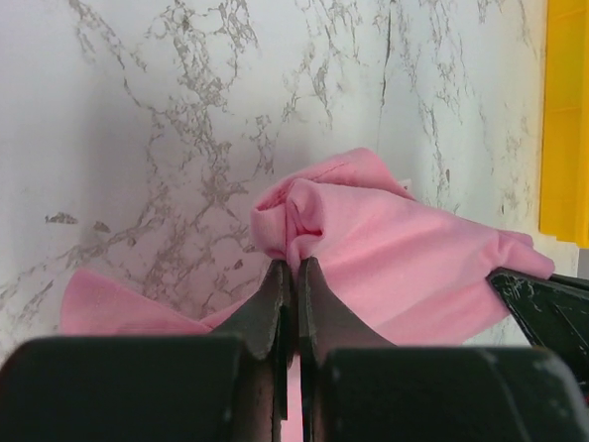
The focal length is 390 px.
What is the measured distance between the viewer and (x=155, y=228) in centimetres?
24.1

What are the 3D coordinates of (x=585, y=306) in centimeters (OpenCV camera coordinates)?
(17.7, 5.2, 23.2)

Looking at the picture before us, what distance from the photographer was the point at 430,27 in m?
0.384

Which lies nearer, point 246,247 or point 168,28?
point 168,28

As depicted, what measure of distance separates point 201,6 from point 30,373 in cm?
26.5

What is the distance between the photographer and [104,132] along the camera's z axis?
22.1cm

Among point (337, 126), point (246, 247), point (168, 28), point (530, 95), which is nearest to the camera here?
point (168, 28)

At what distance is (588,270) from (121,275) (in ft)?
2.548

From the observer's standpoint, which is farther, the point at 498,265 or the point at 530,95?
the point at 530,95

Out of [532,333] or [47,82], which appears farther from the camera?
[532,333]

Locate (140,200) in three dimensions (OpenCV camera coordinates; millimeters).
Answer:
(-93, -12, 235)

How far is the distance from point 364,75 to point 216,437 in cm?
34.1

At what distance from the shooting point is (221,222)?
0.266 m

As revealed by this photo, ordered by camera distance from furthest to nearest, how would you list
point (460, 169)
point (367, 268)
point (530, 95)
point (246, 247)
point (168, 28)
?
1. point (530, 95)
2. point (460, 169)
3. point (246, 247)
4. point (168, 28)
5. point (367, 268)

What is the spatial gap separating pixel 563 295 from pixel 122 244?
0.888 ft

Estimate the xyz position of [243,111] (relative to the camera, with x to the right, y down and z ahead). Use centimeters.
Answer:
(-3.6, -7.6, 27.0)

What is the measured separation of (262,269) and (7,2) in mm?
209

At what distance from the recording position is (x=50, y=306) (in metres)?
0.211

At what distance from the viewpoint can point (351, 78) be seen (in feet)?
1.072

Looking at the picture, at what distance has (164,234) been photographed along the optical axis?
24.4cm

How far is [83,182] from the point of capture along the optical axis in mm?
216

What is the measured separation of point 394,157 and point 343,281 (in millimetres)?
231

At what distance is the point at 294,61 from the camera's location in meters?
0.293
